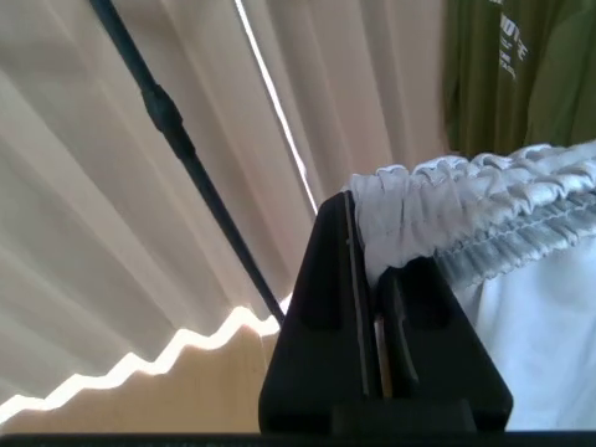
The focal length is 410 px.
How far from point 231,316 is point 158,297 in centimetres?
19.3

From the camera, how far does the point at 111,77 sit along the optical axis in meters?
0.629

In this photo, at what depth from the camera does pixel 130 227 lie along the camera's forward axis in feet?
2.701

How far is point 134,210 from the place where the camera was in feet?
2.616

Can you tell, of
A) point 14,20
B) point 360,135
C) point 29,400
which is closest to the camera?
point 14,20

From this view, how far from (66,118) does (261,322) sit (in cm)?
65.4

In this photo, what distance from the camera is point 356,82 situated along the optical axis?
0.706 metres

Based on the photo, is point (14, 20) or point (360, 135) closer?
point (14, 20)

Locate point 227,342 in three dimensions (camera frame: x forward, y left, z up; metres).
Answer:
(1.117, 0.189, -0.321)

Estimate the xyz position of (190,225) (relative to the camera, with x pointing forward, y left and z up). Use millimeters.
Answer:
(829, 213, -3)

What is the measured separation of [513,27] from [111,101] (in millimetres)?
584

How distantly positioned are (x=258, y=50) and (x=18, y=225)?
53.9cm

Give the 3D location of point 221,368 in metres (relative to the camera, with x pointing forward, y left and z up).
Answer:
(1.068, 0.197, -0.375)

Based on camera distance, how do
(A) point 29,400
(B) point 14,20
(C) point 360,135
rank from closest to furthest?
(B) point 14,20 < (C) point 360,135 < (A) point 29,400

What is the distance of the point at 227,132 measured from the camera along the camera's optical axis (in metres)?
0.725

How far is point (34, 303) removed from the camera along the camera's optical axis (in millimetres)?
888

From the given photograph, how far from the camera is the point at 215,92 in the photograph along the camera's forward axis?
674 millimetres

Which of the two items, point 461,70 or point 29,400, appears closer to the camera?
point 461,70

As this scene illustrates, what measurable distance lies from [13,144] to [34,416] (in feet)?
2.700

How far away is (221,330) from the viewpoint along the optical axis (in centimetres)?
109.1

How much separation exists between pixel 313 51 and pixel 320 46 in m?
0.014

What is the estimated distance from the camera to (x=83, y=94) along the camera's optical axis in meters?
0.639

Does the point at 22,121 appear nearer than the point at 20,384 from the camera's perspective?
Yes
